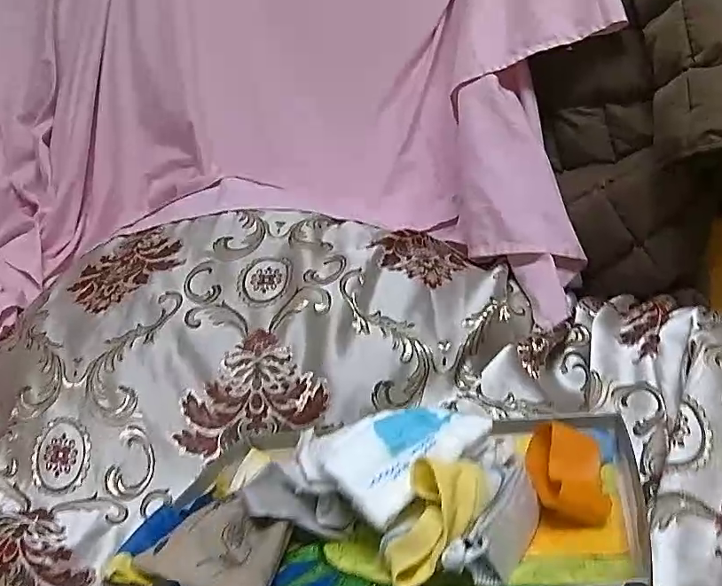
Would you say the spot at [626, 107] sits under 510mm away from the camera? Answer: no
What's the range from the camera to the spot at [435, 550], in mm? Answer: 360mm
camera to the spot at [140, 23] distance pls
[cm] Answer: 106.8cm
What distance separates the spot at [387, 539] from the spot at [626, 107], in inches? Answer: 23.8in
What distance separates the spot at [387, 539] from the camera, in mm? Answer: 397mm
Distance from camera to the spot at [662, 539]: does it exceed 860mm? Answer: no
